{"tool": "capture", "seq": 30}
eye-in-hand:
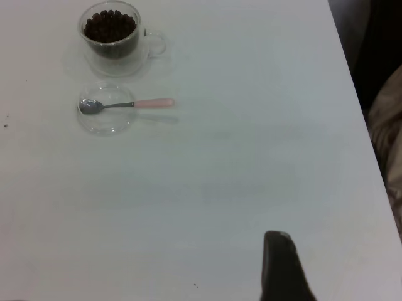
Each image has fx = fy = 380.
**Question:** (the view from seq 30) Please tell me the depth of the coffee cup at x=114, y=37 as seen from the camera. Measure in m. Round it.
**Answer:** 0.54 m

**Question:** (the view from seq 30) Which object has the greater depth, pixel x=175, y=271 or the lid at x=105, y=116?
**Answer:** The lid at x=105, y=116

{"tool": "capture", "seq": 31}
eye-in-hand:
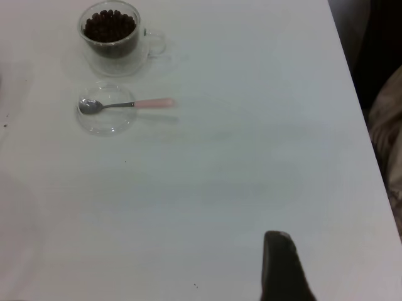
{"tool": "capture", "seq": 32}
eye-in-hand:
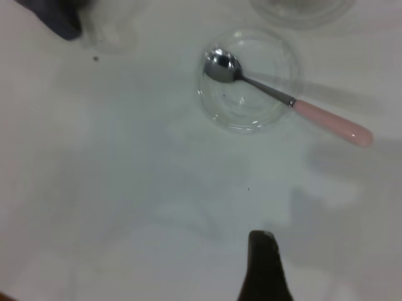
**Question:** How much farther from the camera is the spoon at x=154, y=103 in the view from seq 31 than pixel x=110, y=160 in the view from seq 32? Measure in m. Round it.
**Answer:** 0.20 m

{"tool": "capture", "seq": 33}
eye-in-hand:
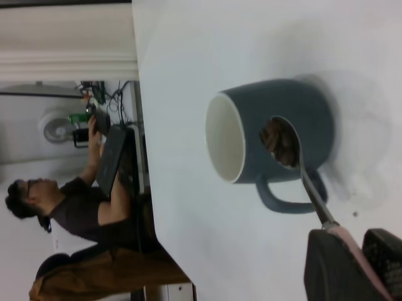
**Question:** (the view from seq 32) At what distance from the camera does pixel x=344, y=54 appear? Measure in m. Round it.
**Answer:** 0.32 m

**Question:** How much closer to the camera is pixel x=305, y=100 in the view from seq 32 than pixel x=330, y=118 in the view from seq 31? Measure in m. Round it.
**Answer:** 0.23 m

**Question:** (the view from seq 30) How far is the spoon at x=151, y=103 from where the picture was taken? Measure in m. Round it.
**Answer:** 0.56 m

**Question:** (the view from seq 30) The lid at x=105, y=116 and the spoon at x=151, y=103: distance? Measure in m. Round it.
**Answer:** 0.07 m

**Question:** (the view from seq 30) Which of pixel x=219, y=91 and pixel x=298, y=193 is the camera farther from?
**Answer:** Pixel x=219, y=91

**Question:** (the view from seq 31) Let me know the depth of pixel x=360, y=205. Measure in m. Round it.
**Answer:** 0.49 m

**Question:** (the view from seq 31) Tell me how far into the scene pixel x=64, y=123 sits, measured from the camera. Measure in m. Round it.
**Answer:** 0.55 m

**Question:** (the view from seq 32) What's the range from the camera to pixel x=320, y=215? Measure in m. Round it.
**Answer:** 0.32 m

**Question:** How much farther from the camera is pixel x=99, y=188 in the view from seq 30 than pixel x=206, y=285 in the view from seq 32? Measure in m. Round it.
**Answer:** 0.17 m

